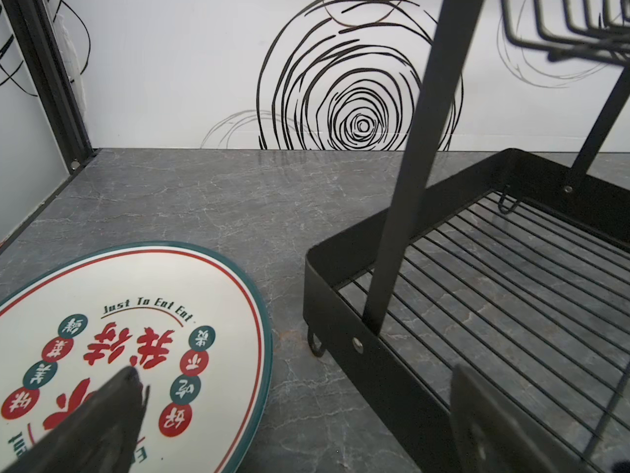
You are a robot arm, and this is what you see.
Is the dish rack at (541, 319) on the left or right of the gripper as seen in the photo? Right
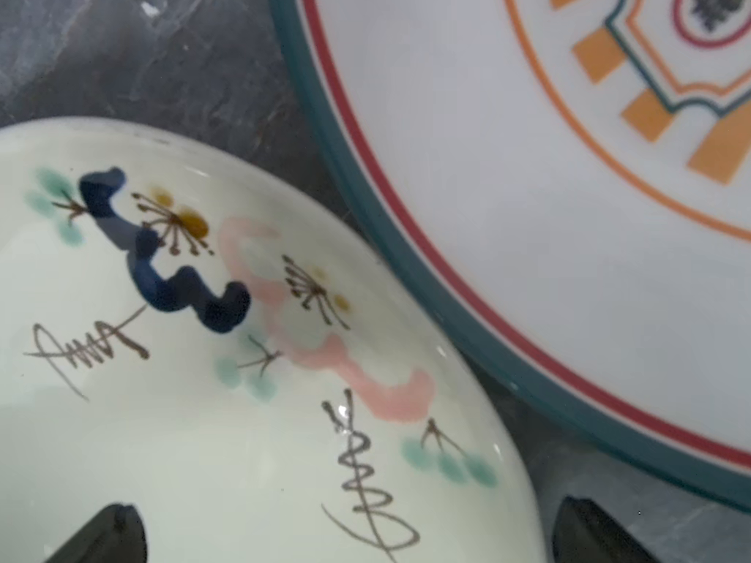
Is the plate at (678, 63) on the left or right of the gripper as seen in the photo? Right
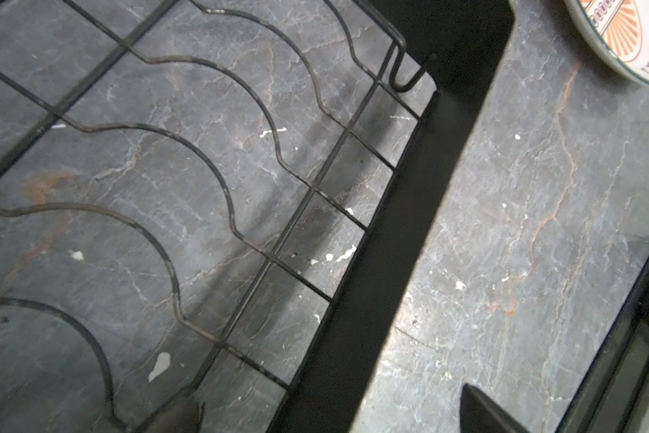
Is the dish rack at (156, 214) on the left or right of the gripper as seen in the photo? Left
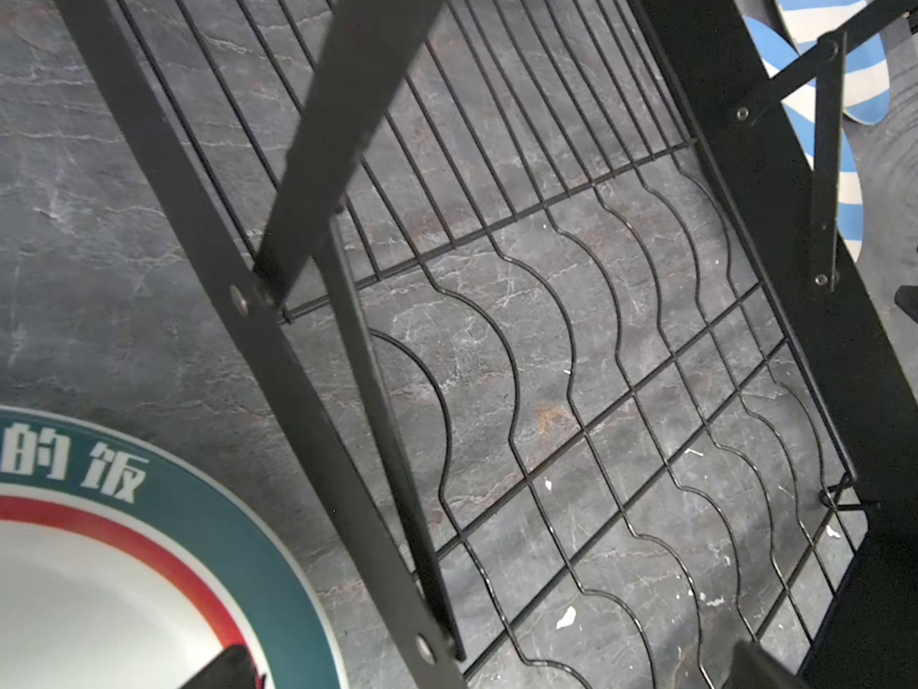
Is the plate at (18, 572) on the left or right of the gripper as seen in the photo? Left
